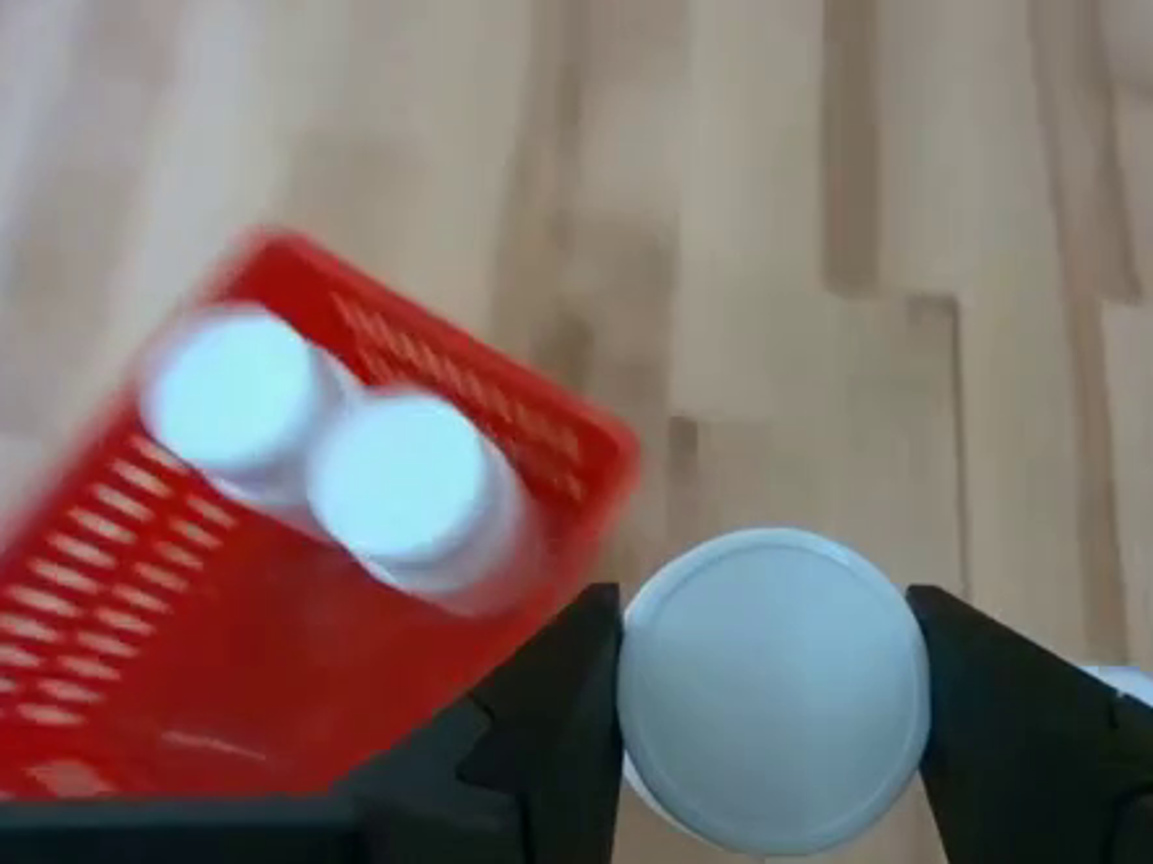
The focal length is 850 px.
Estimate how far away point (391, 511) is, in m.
0.17
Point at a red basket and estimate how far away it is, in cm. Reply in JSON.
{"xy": [170, 651], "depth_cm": 23.5}
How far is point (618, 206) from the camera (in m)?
0.27
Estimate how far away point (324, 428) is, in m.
0.18
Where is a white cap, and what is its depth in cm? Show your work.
Location: (771, 662)
Edge pixels: (774, 529), (774, 854)
Span in pixels = 854 - 529 = 325 px
True span ~ 3.5 cm
Depth = focal length * true span / span in pixels = 850 * 3.5 / 325 = 9.2 cm
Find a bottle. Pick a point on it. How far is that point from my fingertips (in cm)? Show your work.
Where the fingertips would meet: pixel (767, 624), depth ~ 11.0 cm
Bottle: pixel (417, 495), depth ~ 17.1 cm
Ahead = object depth - fingertip depth = 17.1 - 11.0 = 6.1 cm
Right of the fingertips ~ -6.5 cm
Down from the fingertips ~ -1.5 cm
Total distance = sqrt(ahead**2 + right**2 + down**2) = sqrt(6.1**2 + (-6.5)**2 + (-1.5)**2) = 9.0 cm
